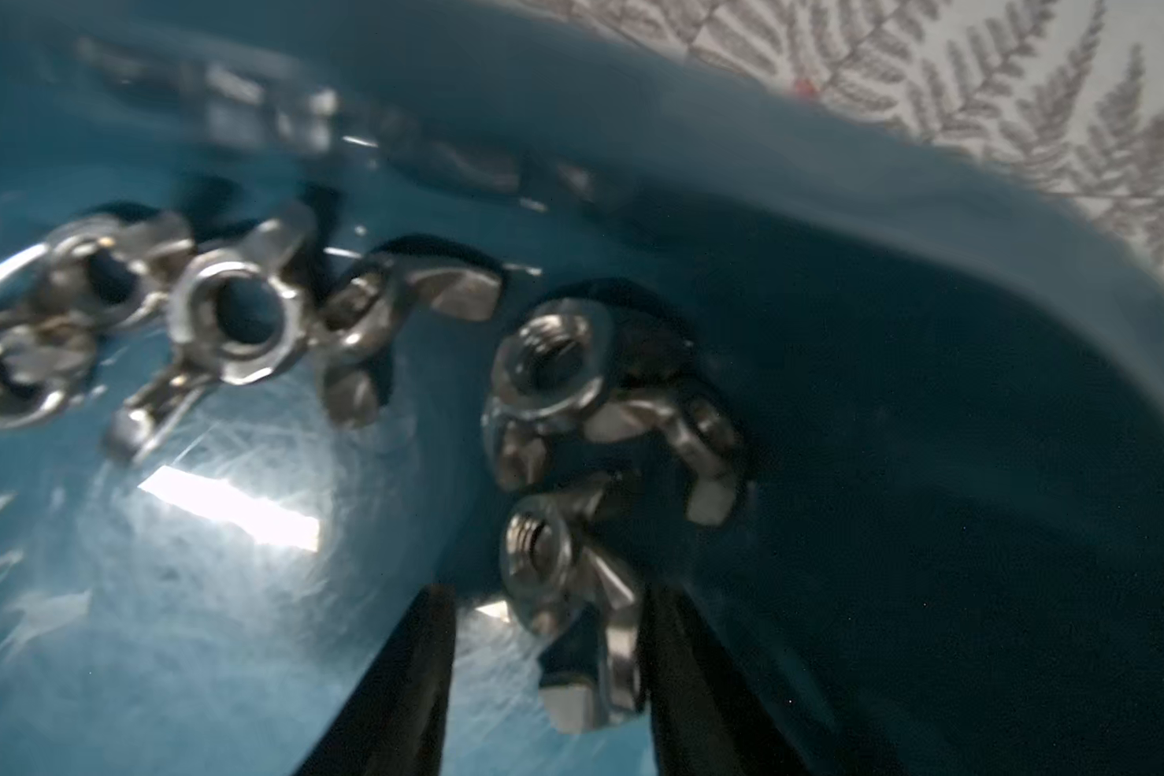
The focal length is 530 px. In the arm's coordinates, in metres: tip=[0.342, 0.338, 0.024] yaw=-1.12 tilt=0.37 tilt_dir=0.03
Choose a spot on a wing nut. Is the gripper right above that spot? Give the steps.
Wing nut: at (622, 636)
Where the gripper would land: (552, 615)
Gap right in the image: about 0.010 m
Gap up in the image: about 0.002 m
Image right, in the arm's axes = (cos(yaw), sin(yaw)) = (cos(-1.12), sin(-1.12)) = (0.436, -0.900)
Image up, in the arm's axes = (-sin(yaw), cos(yaw)) = (0.900, 0.436)
Move = gap right * image right + gap up * image up = 0.010 * (0.436, -0.900) + 0.002 * (0.900, 0.436) = (0.006, -0.008) m
New position = tip + move = (0.342, 0.338) + (0.006, -0.008) = (0.348, 0.330) m
Length of the move = sqrt(0.006^2 + (-0.008)^2) = 0.010 m
Lined up (within 0.02 m)? 0.010 < 0.02, so yes
